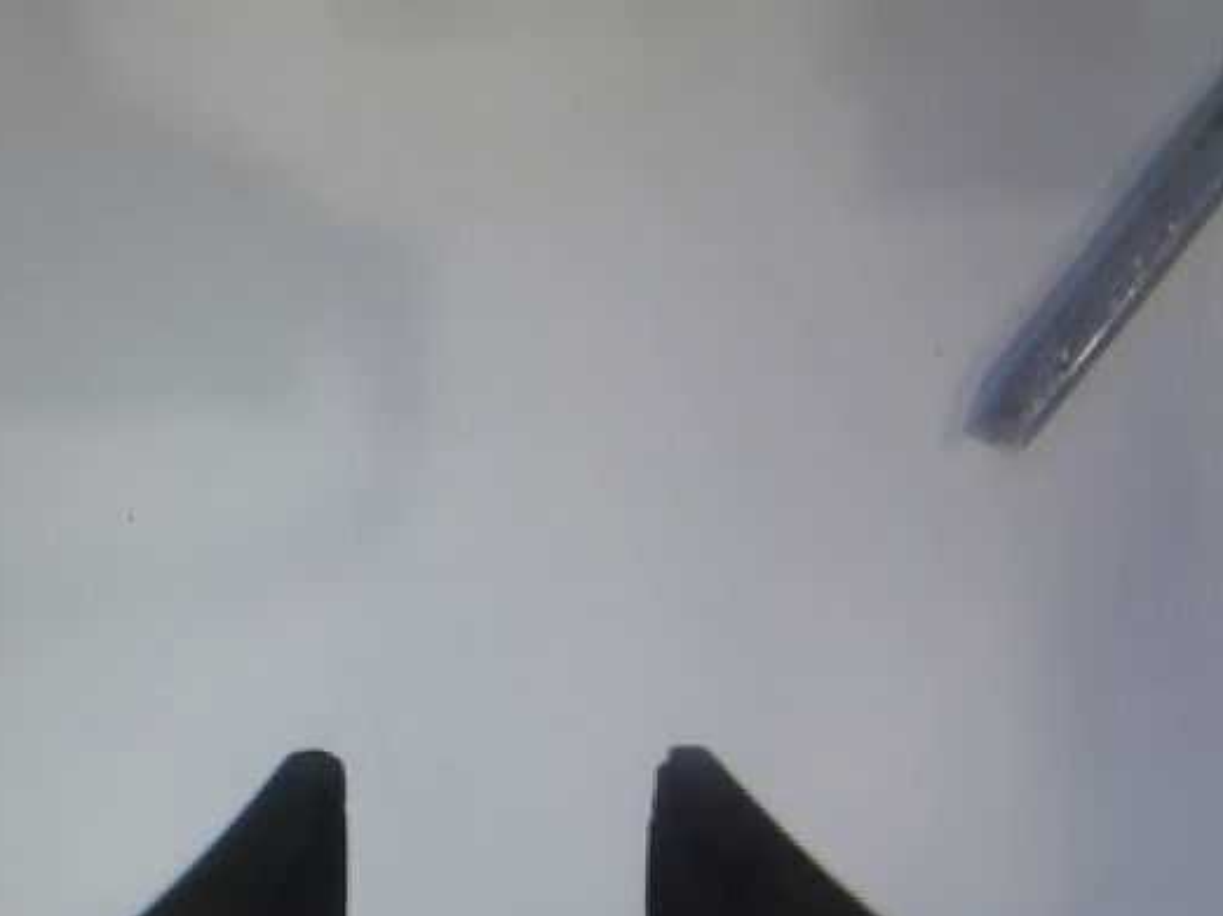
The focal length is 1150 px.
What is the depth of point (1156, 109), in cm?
29.8
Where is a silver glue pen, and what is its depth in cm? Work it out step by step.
Location: (1109, 283)
Edge pixels: (1085, 244), (1148, 293)
Size in the image = √((1148 - 1085)² + (293 - 244)²) = 80 px
Actual size ≈ 2.0 cm
Distance = focal length × actual size / size in the image = 1150 × 2.0 / 80 = 28.8 cm
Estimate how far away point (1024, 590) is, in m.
0.310
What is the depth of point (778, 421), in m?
0.309
